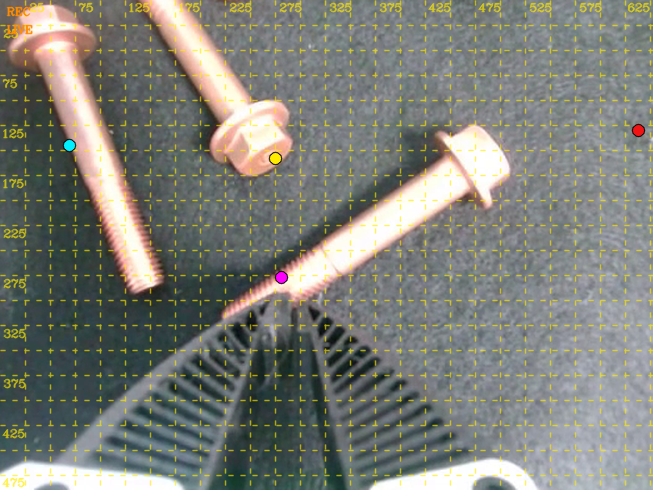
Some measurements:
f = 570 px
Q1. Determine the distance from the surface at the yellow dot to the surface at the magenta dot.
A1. Best guess: 3.0 centimetres.

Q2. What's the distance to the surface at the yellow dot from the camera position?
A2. Somewhere near 14.0 centimetres.

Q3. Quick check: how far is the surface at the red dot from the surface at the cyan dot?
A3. Just about 14.9 centimetres.

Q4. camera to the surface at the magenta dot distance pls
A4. Depth: 13.7 centimetres.

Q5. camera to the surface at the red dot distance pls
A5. The camera is 14.6 centimetres from the surface at the red dot.

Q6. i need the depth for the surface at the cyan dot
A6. I'd estimate 15.3 centimetres.

